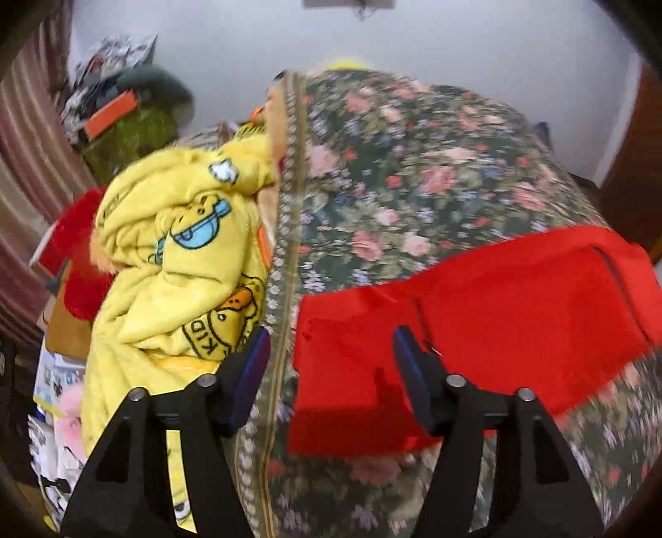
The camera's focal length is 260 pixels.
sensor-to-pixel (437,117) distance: 425 millimetres
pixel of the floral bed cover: (414,165)
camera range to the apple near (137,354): not visible
